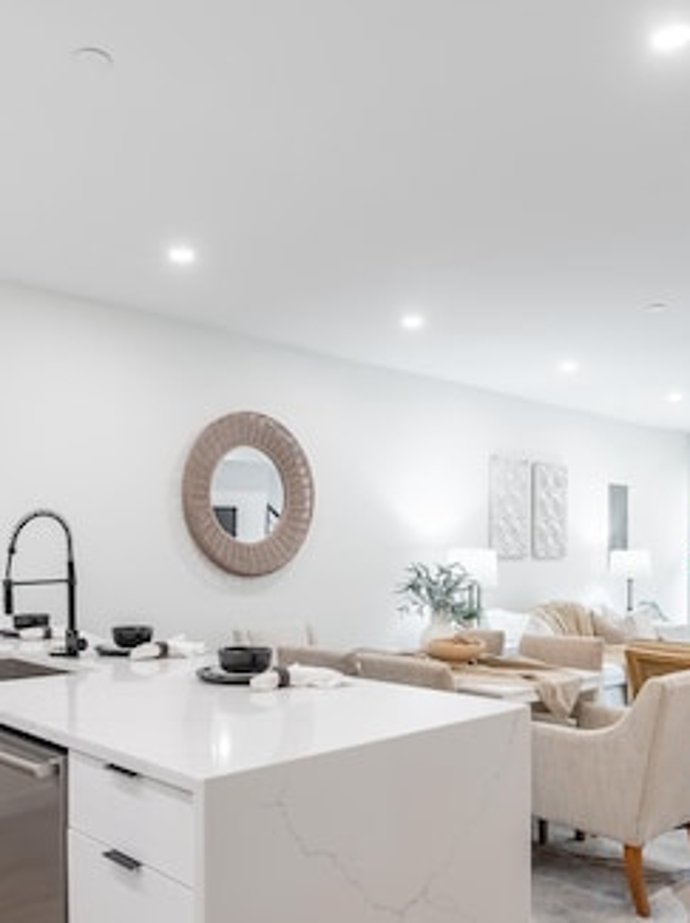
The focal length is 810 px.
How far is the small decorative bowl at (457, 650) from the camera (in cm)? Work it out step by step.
Opposite edges: (424, 648), (483, 652)
True size ≈ 30.3 cm
Size in the image = √((483 - 424)² + (652 - 648)²) = 59 px
Distance from the camera = focal length · true size / size in the image = 810 · 30.3 / 59 = 416.0 cm
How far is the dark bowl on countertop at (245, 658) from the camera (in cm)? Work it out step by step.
Opposite edges: (217, 660), (272, 660)
True size ≈ 15.5 cm
Size in the image = 272 - 217 = 55 px
Distance from the camera = focal length · true size / size in the image = 810 · 15.5 / 55 = 228.3 cm
